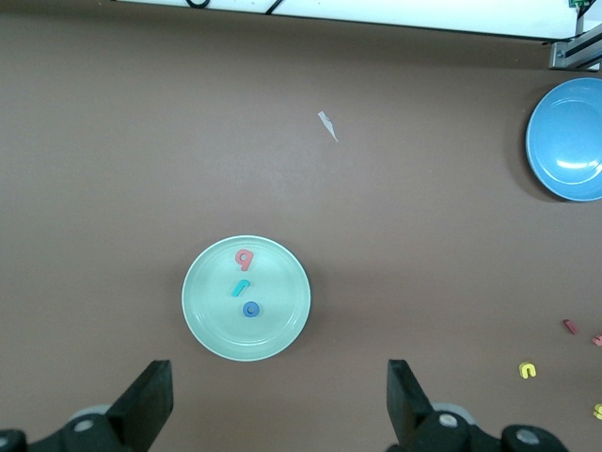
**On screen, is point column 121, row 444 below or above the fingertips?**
Below

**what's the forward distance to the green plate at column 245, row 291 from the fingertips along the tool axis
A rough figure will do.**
16 inches

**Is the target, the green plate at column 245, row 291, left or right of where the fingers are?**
Left

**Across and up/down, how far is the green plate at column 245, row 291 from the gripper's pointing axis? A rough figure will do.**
Left by 3 inches and down by 3 inches

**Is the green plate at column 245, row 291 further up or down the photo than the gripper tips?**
Up

